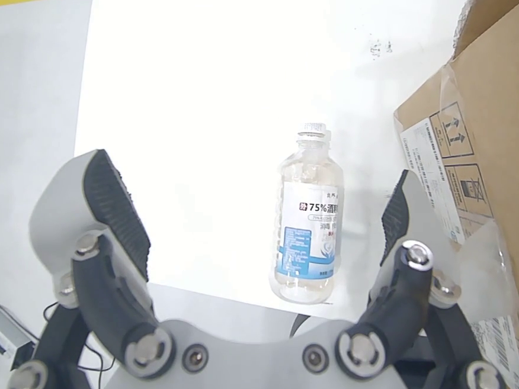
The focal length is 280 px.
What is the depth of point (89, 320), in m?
0.07
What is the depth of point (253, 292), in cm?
34.0
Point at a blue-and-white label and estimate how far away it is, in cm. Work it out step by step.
Pixel: (308, 223)
Edges: (304, 279), (312, 184)
Apparent span = sqrt((312 - 304)^2 + (279 - 184)^2) = 95 px
True span: about 9.0 cm
Distance from the camera = focal length * true span / apparent span = 280 * 9.0 / 95 = 26.5 cm
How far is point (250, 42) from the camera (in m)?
0.36
